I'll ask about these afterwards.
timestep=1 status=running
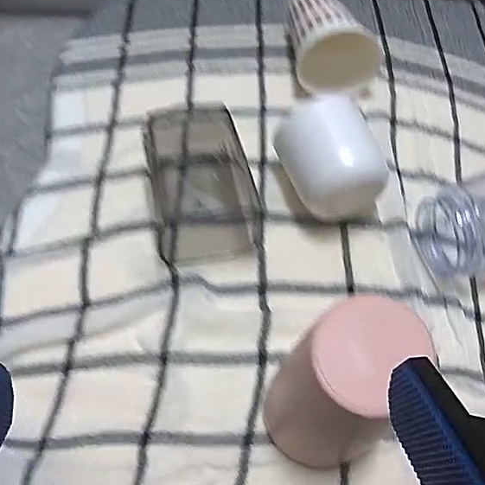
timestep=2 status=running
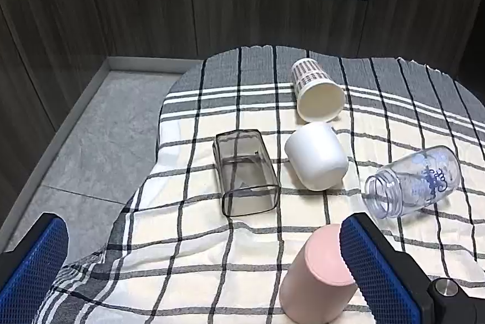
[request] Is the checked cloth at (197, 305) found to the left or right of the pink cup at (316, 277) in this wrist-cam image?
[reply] left
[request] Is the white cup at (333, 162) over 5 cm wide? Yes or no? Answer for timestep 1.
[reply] yes
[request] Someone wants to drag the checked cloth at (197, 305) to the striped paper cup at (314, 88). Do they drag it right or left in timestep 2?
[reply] right
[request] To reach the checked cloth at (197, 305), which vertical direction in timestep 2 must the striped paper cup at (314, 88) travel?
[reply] down
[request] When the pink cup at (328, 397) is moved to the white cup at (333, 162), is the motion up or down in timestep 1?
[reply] up
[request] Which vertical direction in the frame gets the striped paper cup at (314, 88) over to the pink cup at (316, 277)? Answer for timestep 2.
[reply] down
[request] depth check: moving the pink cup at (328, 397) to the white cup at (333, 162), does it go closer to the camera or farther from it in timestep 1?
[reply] farther
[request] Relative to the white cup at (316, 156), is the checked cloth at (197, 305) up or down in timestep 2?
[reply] down
